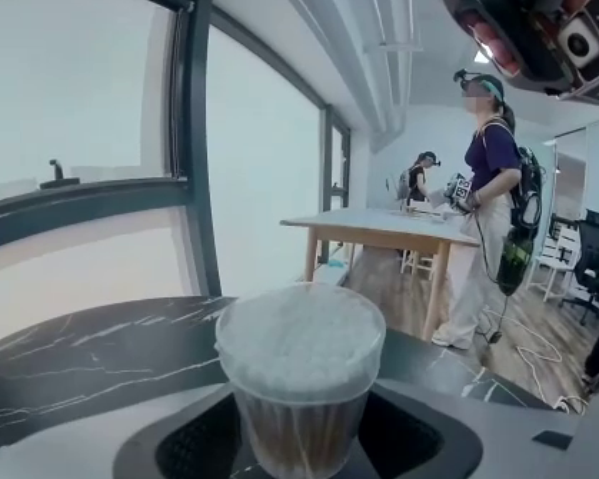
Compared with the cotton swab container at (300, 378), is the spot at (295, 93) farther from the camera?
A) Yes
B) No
A
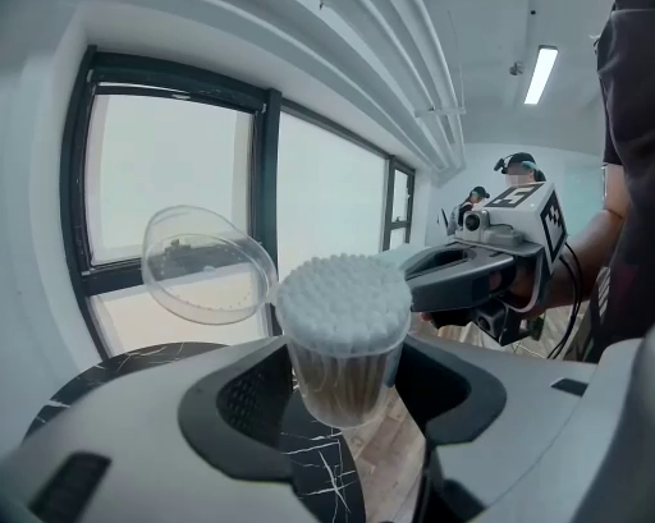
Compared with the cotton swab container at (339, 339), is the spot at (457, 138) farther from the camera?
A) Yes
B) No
A
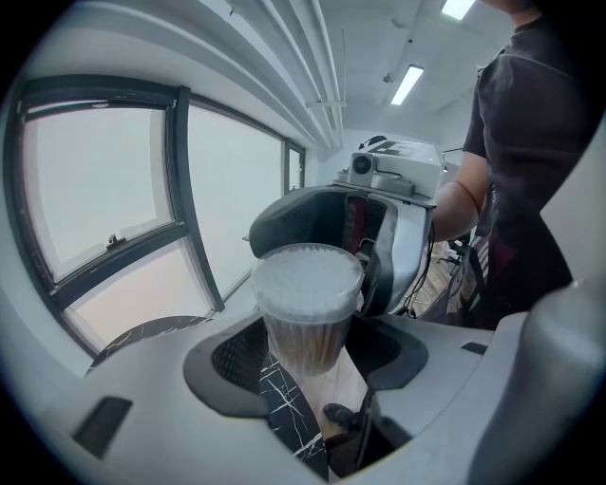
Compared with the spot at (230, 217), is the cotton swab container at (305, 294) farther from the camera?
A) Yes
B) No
B
